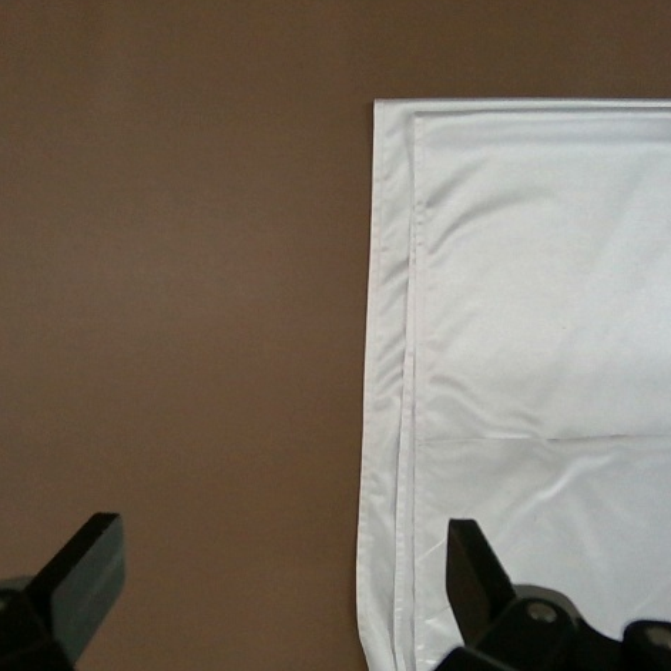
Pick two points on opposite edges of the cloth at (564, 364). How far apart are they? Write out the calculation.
Physical span ≈ 53.4 cm
Endpoints: (564, 101), (564, 591)
Span in pixels = 591 − 101 = 490 px
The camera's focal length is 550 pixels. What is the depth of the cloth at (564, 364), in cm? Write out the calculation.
Depth = focal length × physical span / span in pixels = 550 × 53.4 / 490 = 59.9 cm
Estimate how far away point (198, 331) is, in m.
0.619
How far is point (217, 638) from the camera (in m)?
0.633
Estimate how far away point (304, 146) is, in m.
0.604
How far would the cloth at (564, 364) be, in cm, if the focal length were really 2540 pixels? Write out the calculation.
Depth = focal length × physical span / span in pixels = 2540 × 53.4 / 490 = 276.8 cm
